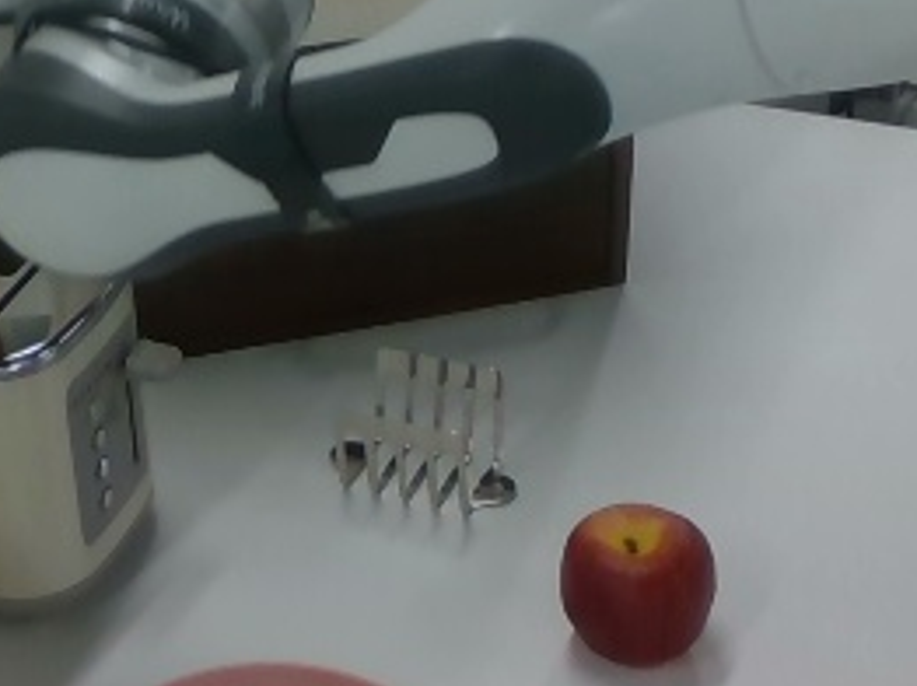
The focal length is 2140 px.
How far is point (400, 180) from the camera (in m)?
0.747
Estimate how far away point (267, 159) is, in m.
0.757
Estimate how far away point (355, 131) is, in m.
0.737
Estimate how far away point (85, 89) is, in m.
0.791
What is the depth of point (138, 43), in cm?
80.7
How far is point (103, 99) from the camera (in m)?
0.786
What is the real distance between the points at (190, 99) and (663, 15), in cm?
17.1
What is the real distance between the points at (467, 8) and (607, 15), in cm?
4.7
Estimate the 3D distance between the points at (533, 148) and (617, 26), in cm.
5.0
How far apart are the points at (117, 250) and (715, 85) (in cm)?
22.8
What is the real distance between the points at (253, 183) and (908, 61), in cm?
22.4
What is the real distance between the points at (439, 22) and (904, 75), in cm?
15.1
